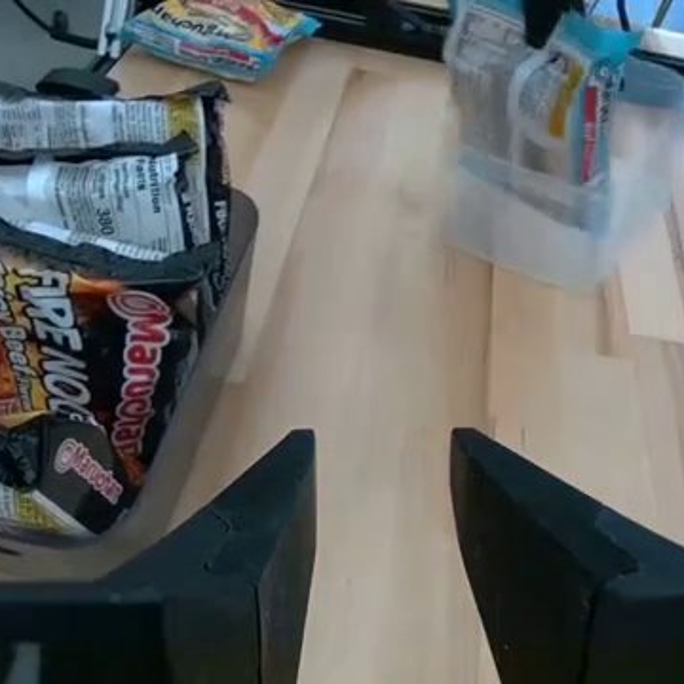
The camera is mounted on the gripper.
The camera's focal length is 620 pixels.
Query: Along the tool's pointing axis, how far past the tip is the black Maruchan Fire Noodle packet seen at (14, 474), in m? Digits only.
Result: 0.054
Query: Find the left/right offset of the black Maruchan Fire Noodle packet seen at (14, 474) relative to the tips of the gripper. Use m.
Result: 0.100 left
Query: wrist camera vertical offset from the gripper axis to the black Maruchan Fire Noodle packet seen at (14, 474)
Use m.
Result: 0.039 down
